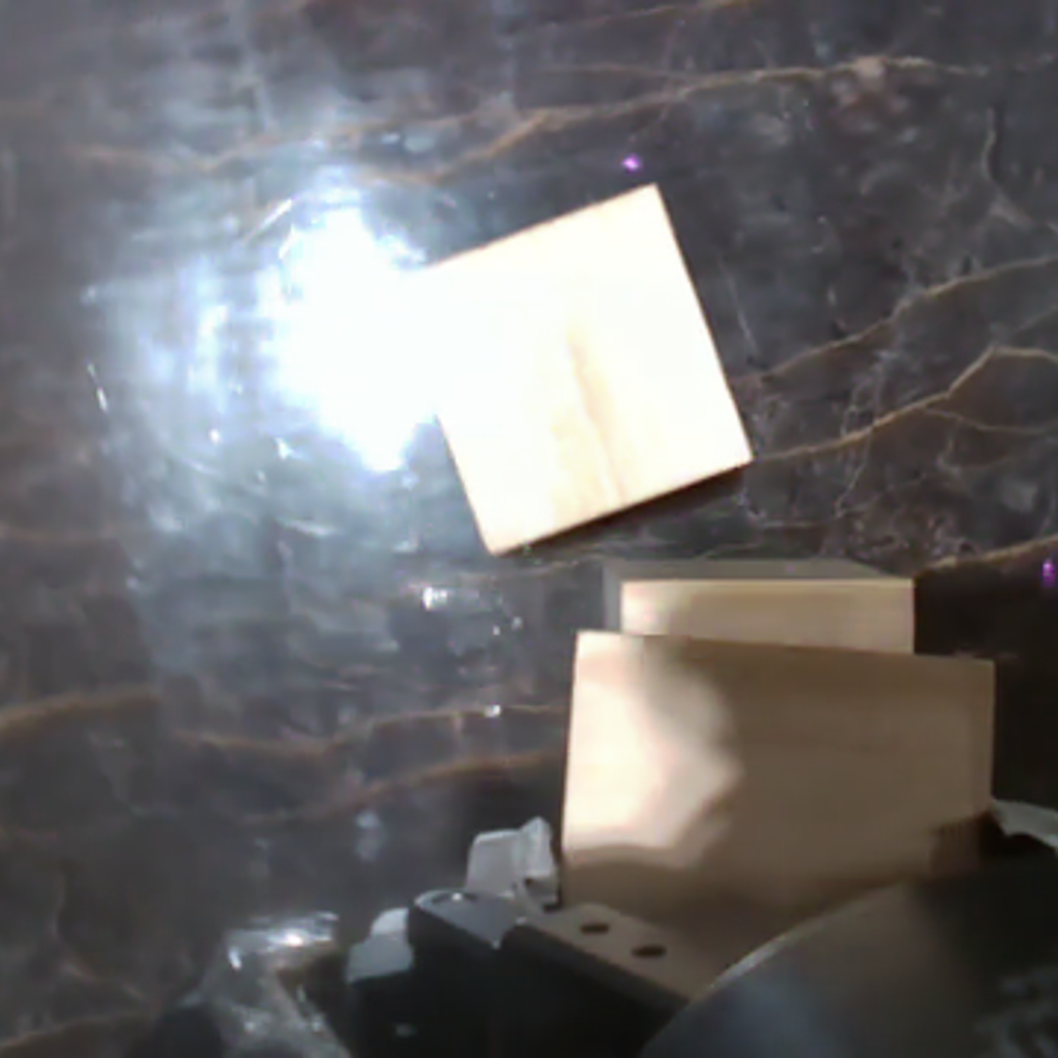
Report the depth value at the block at pixel 583,395. Report lengths in inches. No need to be exact. Use a full sentence.
=> In this image, the depth of the block at pixel 583,395 is roughly 11 inches.
Is the block at pixel 583,395 more than 1 inch wide, edge to edge? Return a boolean.
=> True
